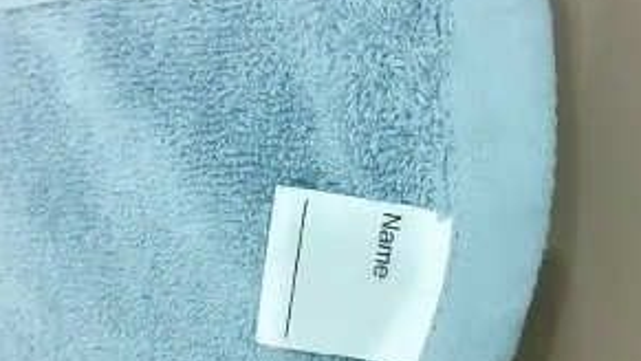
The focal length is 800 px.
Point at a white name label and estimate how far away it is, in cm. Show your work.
Position in the image: (353, 274)
Edge pixels: (338, 352), (366, 201)
Span in the image = sqrt((366 - 338)**2 + (352 - 201)**2) = 154 px
True span ~ 2.8 cm
Distance from the camera = focal length * true span / span in the image = 800 * 2.8 / 154 = 14.5 cm
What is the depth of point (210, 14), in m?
0.15
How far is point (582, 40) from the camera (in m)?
0.14
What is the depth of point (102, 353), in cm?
16.9
